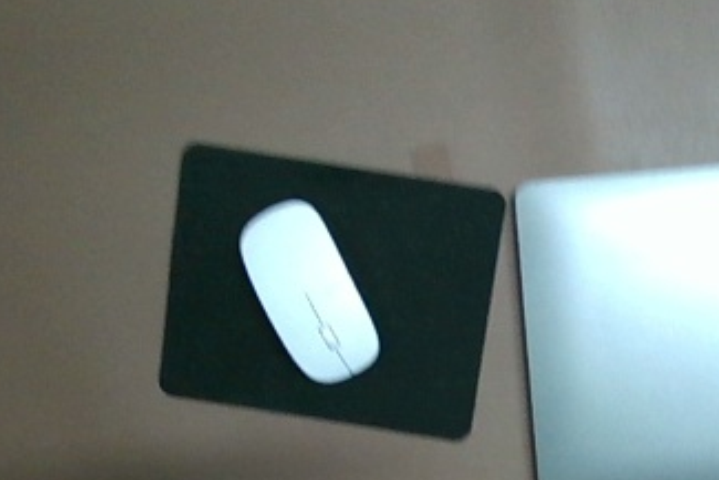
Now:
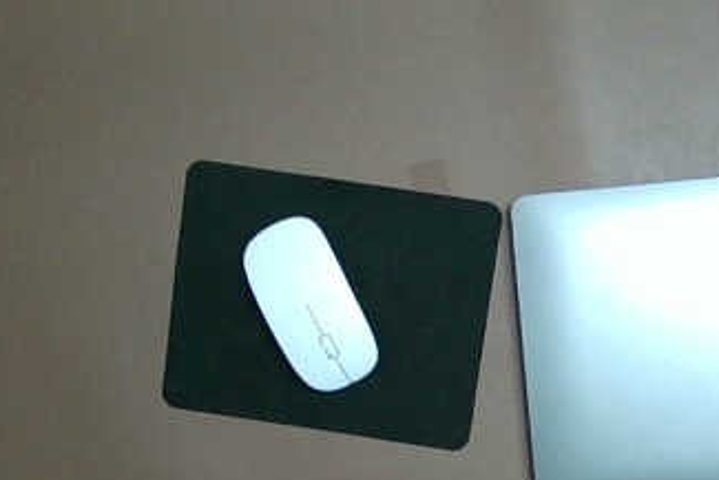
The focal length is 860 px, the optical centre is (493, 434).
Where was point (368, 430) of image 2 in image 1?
[369, 422]
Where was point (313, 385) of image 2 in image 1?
[313, 377]
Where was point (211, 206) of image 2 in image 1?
[206, 191]
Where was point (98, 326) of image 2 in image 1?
[92, 313]
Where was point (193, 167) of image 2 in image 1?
[188, 150]
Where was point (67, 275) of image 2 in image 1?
[60, 260]
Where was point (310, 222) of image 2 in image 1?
[309, 207]
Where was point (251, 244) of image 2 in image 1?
[247, 230]
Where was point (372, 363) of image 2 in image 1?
[374, 354]
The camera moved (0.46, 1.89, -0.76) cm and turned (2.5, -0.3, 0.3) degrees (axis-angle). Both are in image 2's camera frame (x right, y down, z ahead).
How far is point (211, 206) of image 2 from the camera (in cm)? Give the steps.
Same point in image 1: (206, 191)
Lens distortion: small
Without the rotation = (206, 191) rotated by (-2.5, 0.3, -0.3) degrees = (213, 233)
Shift in y = 233 - 206 = 27 px
Pixels from centre = 233 - 434 = -201 px
Depth = (focal length × move down - pixels from centre × move ahead) / shift = (860 × 1.89 - (-201) × (-0.76)) / 27 = (1625.4 - 152.76) / 27 = 1472.64 / 27 = 54.5 cm
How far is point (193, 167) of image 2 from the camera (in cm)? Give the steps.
Same point in image 1: (188, 150)
Lens distortion: small
Without the rotation = (188, 150) rotated by (-2.5, 0.3, -0.3) degrees = (196, 193)
Shift in y = 193 - 167 = 26 px
Pixels from centre = 193 - 434 = -241 px
Depth = (focal length × move down - pixels from centre × move ahead) / shift = (860 × 1.89 - (-241) × (-0.76)) / 26 = (1625.4 - 183.16) / 26 = 1442.24 / 26 = 55.5 cm
